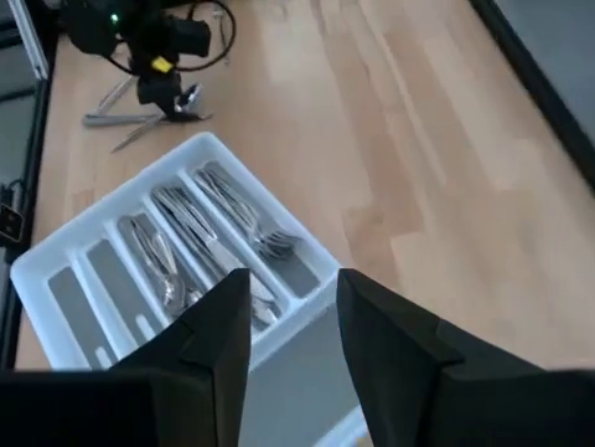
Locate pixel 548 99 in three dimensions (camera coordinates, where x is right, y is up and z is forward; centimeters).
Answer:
(32.3, 16.0, 55.4)

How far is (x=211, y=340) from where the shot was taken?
0.215ft

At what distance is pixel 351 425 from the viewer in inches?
15.34

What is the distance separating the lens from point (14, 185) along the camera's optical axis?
1.808 feet

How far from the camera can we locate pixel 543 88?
1.836 ft

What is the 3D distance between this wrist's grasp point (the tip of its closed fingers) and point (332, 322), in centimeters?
35.4

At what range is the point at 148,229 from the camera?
1.668 feet

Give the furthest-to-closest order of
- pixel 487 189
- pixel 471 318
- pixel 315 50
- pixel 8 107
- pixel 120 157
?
pixel 8 107
pixel 315 50
pixel 120 157
pixel 487 189
pixel 471 318

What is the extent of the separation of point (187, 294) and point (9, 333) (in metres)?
0.23

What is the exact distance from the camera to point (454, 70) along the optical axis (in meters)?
0.60

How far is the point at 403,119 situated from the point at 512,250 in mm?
218

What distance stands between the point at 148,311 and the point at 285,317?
173mm

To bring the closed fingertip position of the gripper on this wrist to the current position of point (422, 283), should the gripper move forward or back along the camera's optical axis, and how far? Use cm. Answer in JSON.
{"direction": "forward", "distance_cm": 35.8}

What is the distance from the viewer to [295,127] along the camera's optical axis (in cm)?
58.0

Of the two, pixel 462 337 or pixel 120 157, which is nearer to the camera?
pixel 462 337

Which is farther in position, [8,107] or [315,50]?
[8,107]

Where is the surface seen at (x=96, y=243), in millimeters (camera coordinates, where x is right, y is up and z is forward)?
(-267, -27, 509)

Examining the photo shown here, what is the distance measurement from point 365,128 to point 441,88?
0.13 metres

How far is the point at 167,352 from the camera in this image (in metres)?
0.06

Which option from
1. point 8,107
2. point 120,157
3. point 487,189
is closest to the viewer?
point 487,189

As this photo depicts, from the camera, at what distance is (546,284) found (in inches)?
18.09

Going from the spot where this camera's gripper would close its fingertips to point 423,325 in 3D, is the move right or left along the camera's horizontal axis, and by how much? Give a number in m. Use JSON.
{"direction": "right", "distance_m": 0.023}

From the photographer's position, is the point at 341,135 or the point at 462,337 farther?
the point at 341,135

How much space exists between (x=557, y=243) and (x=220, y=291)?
1.628 ft

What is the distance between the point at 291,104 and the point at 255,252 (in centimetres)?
24.4

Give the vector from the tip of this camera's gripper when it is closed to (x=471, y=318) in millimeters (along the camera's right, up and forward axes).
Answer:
(184, -83, 338)

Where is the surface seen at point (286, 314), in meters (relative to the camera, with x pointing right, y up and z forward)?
(-0.012, -0.093, 0.414)
